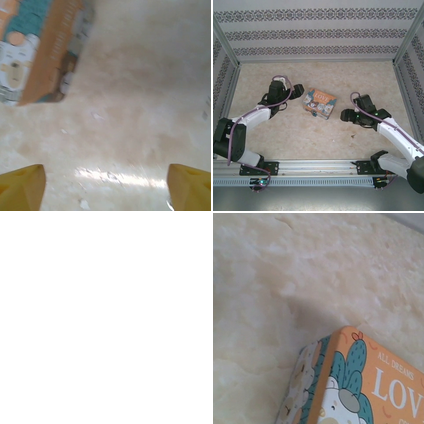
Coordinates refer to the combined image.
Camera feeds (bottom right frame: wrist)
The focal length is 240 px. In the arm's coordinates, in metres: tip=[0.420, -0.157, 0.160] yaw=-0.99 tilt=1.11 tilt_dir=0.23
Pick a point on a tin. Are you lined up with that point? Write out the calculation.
Tin: at (378, 393)
Going straight down, the gripper lands at: (215, 413)
Error right in the picture ≈ 0.114 m
Error up in the picture ≈ 0.016 m
Picture right, in the arm's axes = (cos(yaw), sin(yaw)) = (cos(-0.99), sin(-0.99)) = (0.549, -0.836)
Picture up, in the arm's axes = (-sin(yaw), cos(yaw)) = (0.836, 0.549)
Move = error right × picture right + error up × picture up = 0.114 × (0.549, -0.836) + 0.016 × (0.836, 0.549) = (0.076, -0.087) m
New position = tip + move = (0.420, -0.157) + (0.076, -0.087) = (0.496, -0.244) m
Length of the move = √(0.076² + (-0.087)²) = 0.116 m
Lined up (within 0.02 m)? 0.116 ≥ 0.02, so no
